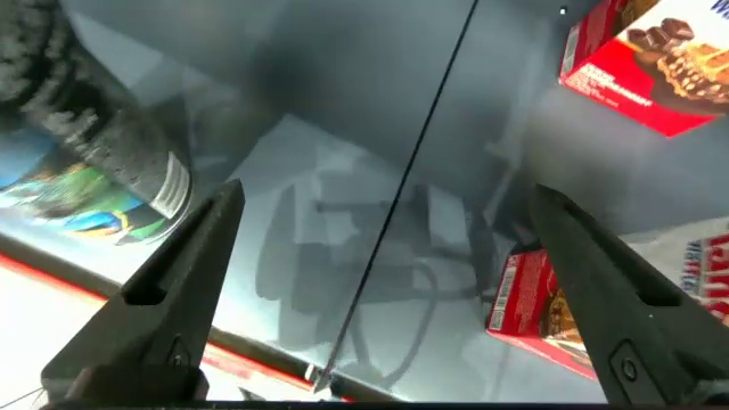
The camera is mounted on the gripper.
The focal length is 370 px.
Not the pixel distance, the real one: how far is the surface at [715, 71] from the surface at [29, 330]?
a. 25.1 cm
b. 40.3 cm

b

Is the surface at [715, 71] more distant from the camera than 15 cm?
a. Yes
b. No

a

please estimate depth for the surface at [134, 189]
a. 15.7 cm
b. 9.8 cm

a

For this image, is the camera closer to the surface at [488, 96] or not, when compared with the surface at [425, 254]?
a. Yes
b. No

b

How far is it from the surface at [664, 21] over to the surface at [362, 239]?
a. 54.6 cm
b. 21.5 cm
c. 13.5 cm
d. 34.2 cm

b

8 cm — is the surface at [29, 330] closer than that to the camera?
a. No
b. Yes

a

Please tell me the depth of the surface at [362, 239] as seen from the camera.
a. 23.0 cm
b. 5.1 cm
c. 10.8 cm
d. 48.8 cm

a

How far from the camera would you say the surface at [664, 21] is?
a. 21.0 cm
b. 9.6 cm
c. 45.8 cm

a

